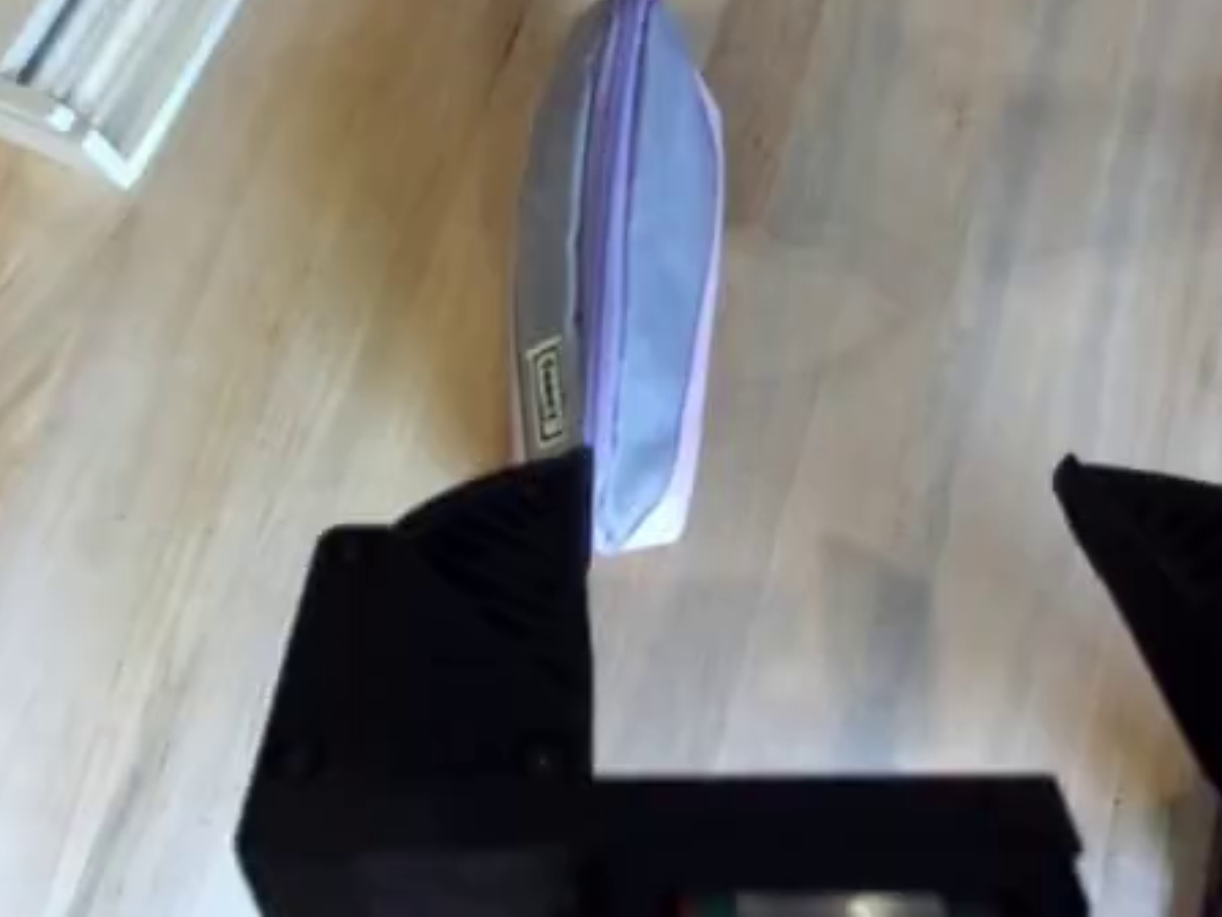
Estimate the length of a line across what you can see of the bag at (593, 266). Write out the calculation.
Actual span ≈ 8.1 cm
Edge pixels: (520, 261), (716, 275)
Span in pixels = √((716 − 520)² + (275 − 261)²) = 196 px
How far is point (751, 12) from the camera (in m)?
0.47
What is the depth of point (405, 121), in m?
0.46
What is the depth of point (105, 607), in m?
0.42
